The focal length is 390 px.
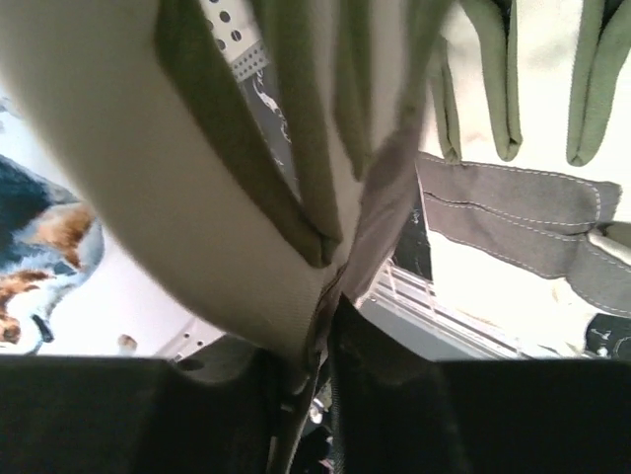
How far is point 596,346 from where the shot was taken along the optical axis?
10.83 inches

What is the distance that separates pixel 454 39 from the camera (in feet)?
0.635

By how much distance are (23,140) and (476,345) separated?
26.01 inches

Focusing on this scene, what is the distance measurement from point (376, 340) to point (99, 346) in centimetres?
77.6

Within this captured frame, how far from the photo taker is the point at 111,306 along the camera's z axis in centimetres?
71.3

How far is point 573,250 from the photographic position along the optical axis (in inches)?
8.65

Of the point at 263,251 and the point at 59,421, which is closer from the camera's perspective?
the point at 59,421

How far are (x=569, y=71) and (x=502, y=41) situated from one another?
0.033 metres

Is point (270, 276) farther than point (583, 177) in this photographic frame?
No

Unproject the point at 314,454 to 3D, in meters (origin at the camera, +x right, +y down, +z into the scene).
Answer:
(-0.015, 1.422, 2.562)

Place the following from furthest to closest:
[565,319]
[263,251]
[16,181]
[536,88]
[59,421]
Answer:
1. [16,181]
2. [565,319]
3. [536,88]
4. [263,251]
5. [59,421]

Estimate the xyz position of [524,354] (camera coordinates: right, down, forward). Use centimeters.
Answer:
(18.7, 10.2, 34.6)

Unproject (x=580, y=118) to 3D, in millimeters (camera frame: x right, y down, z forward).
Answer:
(120, -56, 174)

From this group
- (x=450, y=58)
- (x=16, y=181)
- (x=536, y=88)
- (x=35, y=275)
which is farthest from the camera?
(x=35, y=275)

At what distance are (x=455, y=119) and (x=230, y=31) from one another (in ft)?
0.600

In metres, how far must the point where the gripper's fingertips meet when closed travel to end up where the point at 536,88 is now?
0.142

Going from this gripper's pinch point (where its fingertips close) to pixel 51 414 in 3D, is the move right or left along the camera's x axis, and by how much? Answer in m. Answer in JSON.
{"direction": "left", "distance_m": 0.018}

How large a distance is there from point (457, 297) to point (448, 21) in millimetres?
242

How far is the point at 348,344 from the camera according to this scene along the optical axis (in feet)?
0.286

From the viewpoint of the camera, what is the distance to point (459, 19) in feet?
0.599

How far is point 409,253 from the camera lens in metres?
0.372

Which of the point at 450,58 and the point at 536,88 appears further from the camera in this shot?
the point at 450,58

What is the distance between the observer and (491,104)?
0.199 meters

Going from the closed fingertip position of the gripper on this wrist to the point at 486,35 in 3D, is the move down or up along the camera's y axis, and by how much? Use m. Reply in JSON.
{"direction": "up", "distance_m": 0.116}

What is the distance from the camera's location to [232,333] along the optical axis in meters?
0.091

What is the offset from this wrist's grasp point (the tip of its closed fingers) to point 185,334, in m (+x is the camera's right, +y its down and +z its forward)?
(-0.156, 0.093, 0.319)

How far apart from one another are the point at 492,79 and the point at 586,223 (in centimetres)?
9.5
